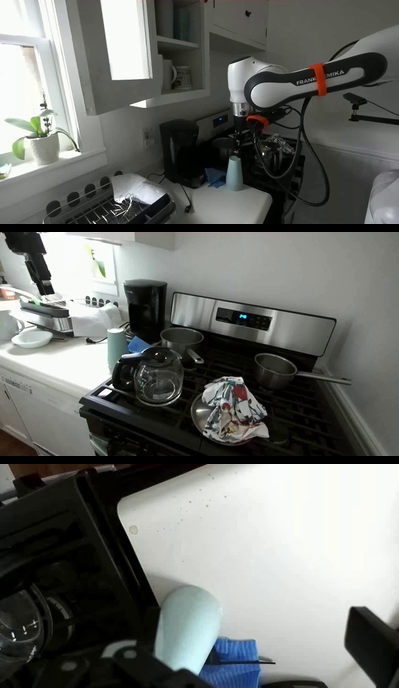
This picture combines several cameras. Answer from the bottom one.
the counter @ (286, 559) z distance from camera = 0.44 metres
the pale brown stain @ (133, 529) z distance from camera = 0.46 metres
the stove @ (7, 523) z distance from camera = 0.46 metres
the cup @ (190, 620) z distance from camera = 0.41 metres
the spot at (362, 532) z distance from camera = 0.41 metres
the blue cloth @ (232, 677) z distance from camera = 0.52 metres
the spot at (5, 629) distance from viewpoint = 0.43 metres
